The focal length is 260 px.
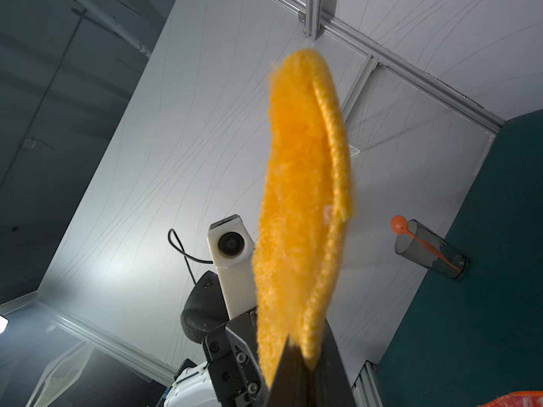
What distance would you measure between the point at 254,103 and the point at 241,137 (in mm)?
92

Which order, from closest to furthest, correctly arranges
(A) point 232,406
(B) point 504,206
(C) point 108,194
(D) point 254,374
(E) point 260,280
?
(E) point 260,280, (D) point 254,374, (A) point 232,406, (B) point 504,206, (C) point 108,194

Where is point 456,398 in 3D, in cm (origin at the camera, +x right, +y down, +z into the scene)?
(30.4, 29.9, 40.0)

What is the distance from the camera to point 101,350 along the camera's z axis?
83.9 centimetres

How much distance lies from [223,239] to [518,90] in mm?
692

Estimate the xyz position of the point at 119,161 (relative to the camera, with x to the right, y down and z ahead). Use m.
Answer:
(-0.422, -0.113, 0.794)

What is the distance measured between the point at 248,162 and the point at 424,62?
50.5cm

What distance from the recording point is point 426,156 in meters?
0.669

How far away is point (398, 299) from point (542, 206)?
16.38 inches

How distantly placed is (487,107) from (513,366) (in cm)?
55.6

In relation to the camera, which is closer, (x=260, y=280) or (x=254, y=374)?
(x=260, y=280)

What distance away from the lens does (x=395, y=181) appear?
69.0 cm

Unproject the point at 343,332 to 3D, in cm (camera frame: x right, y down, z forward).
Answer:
(21.5, 35.1, 75.0)

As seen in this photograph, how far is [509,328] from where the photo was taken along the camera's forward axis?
14.43 inches

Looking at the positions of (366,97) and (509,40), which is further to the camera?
(366,97)

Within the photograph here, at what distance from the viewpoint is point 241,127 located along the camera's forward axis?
2.395 ft

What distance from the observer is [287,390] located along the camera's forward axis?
6.6cm

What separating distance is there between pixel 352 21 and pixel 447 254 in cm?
56.4

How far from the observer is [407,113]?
668 mm

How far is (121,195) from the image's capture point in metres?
0.799

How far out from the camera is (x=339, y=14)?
62.9 cm

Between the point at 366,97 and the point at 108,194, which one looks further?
the point at 108,194

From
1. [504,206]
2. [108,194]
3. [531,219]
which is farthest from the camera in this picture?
[108,194]
